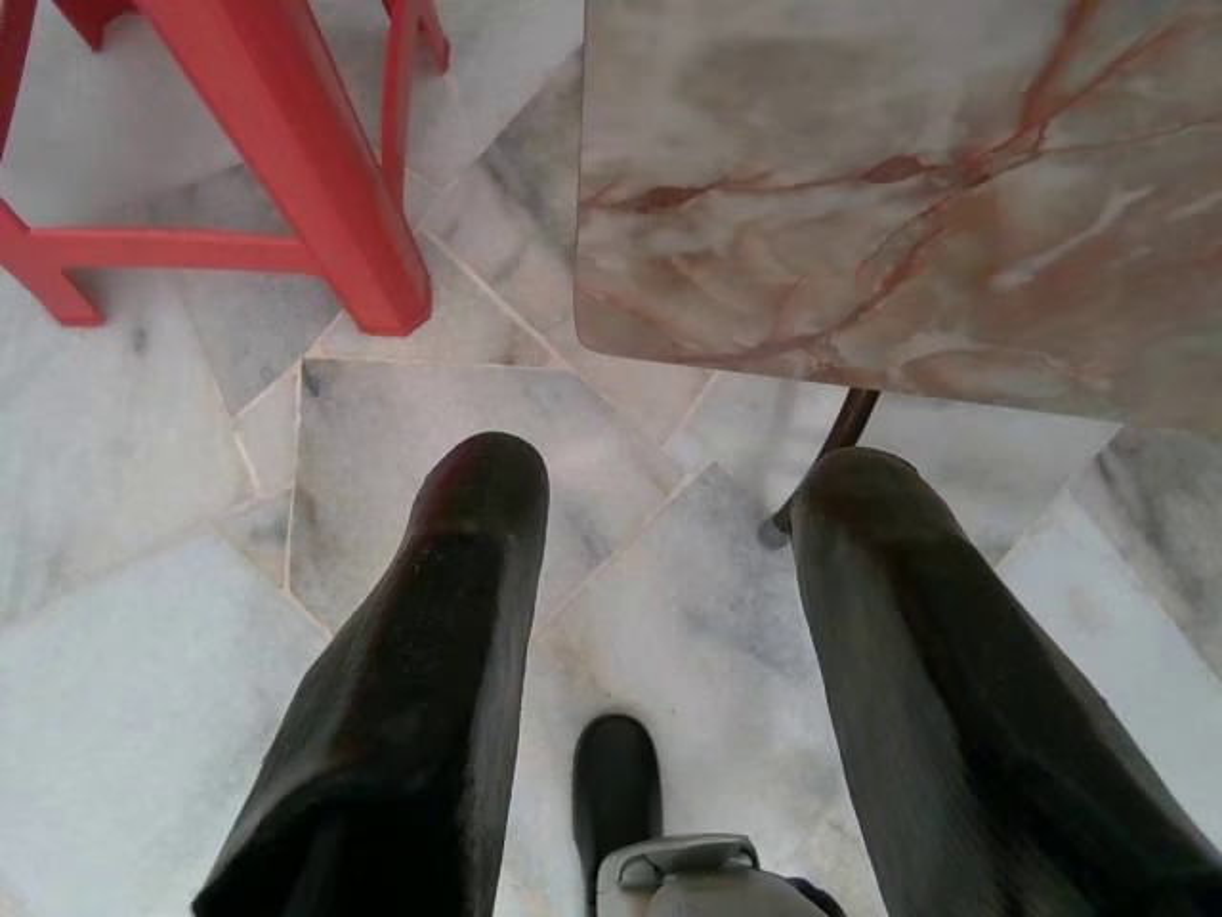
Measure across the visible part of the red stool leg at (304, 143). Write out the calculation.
Actual size ≈ 7.6 cm
Endpoints: (259, 175), (354, 110)
Apparent size = √((354 − 259)² + (175 − 110)²) = 115 px
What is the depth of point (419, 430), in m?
0.696
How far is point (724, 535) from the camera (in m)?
0.687
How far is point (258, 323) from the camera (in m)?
0.712
